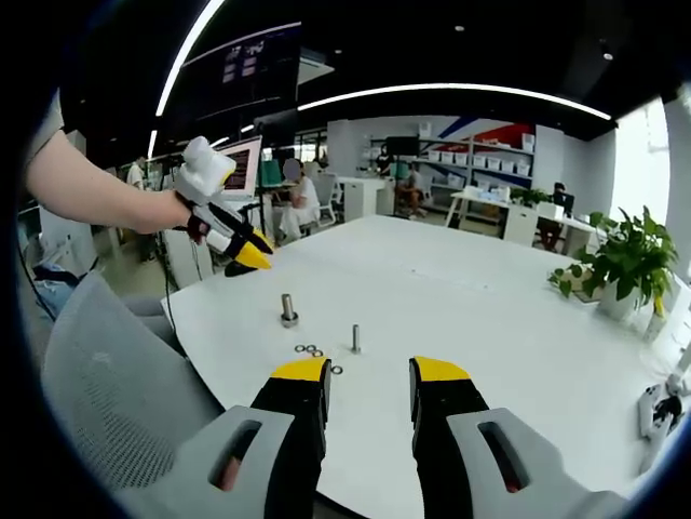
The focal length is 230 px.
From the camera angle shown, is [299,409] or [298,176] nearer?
[299,409]

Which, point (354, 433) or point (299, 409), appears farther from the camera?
point (354, 433)

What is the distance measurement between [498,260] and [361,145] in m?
6.19

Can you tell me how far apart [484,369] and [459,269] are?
16.15 inches

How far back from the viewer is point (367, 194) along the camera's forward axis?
3695 millimetres

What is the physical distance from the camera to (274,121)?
1717 mm

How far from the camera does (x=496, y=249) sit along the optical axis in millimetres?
880

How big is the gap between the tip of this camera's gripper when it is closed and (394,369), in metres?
0.25

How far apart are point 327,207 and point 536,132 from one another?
15.951 ft

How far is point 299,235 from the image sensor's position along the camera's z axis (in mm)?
2396

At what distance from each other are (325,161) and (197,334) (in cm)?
678.1

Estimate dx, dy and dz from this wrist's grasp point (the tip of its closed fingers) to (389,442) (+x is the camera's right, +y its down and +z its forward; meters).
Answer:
(0.021, 0.176, 0.088)

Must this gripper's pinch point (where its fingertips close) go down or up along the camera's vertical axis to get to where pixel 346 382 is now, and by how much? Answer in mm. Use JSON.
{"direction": "down", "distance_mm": 134}

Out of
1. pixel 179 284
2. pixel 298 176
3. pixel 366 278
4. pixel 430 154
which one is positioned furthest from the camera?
pixel 430 154

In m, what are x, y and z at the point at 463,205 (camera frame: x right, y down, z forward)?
(2.160, -1.118, 4.475)

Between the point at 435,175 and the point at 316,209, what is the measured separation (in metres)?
3.75

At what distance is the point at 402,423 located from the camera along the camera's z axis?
0.24m

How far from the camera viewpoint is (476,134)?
4.37m

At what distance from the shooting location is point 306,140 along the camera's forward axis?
622.3 cm

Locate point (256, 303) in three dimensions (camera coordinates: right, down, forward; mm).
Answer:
(-251, 106, 489)

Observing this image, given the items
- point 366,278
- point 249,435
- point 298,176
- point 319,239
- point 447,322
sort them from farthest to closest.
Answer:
point 298,176, point 319,239, point 366,278, point 447,322, point 249,435

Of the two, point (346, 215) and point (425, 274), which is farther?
point (346, 215)

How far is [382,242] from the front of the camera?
2.940 ft

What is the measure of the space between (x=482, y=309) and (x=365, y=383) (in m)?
0.34

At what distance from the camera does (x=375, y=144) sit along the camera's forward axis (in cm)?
579.8

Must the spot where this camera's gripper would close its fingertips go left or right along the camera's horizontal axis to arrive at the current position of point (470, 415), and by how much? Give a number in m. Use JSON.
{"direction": "right", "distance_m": 0.024}

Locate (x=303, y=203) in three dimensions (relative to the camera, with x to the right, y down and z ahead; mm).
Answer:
(-657, -605, 2434)
